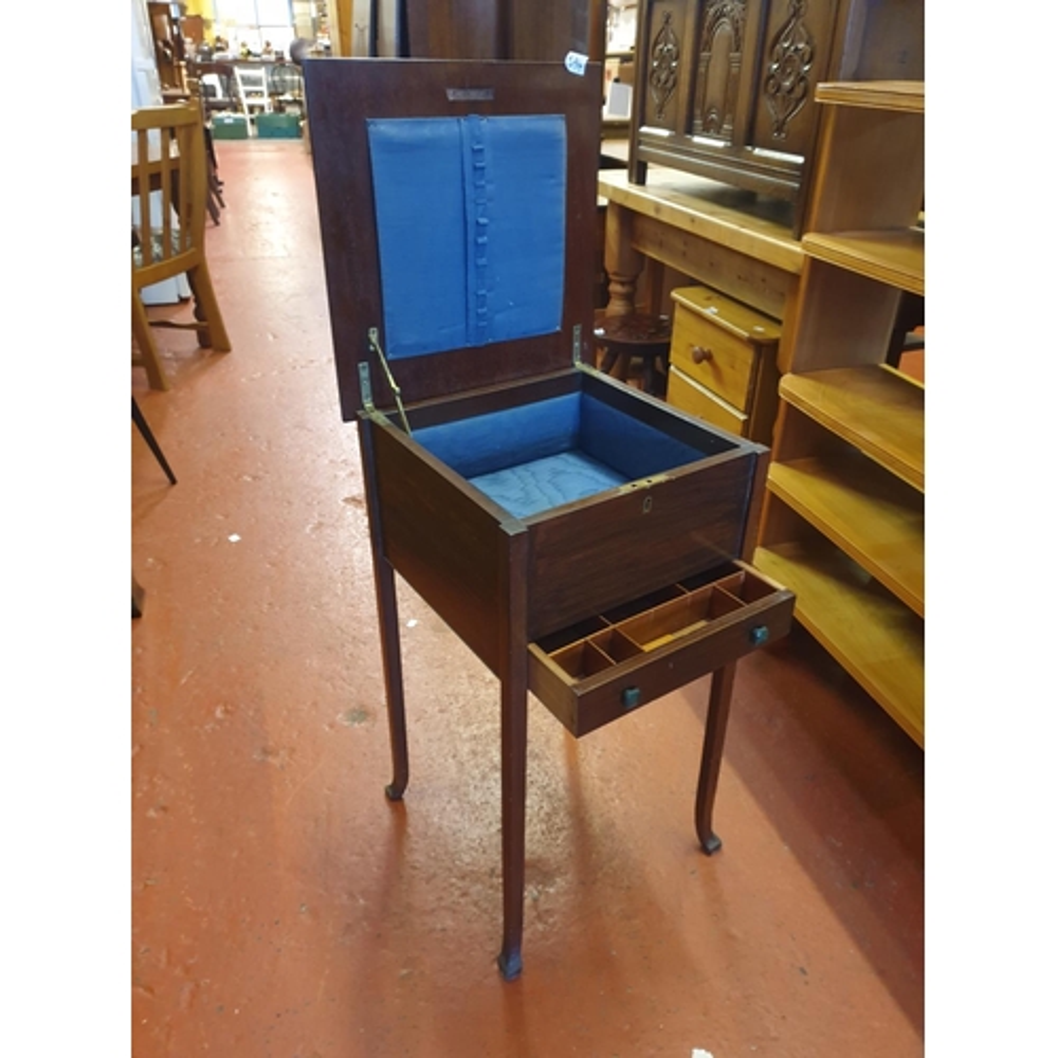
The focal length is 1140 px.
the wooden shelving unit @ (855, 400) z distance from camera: 1958 mm.
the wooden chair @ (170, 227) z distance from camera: 3500 mm.
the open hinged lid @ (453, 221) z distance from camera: 1481 mm.
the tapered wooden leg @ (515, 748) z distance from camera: 1436 mm.
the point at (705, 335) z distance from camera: 2448 mm.
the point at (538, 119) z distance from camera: 1490 mm.
